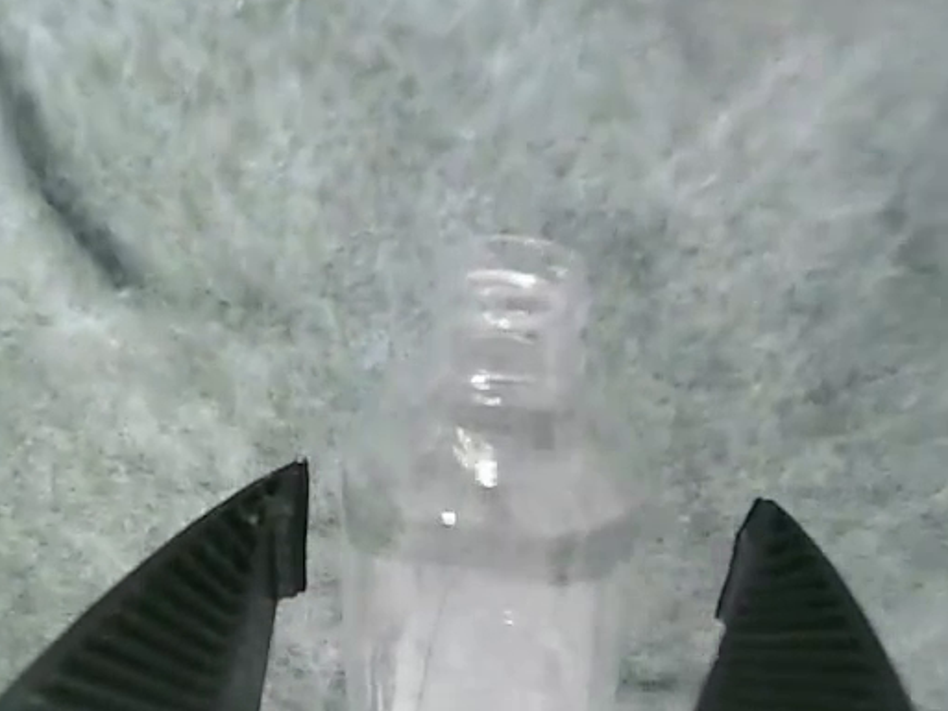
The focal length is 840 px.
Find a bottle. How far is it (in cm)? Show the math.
Location: (429, 466)
Endpoints: (344, 519), (631, 519)
Apparent span = 631 − 344 = 287 px
Real span ≈ 4.8 cm
Depth = focal length × real span ÷ apparent span = 840 × 4.8 ÷ 287 = 14.0 cm
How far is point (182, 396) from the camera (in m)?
0.138
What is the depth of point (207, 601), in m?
0.102
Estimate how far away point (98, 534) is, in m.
0.157
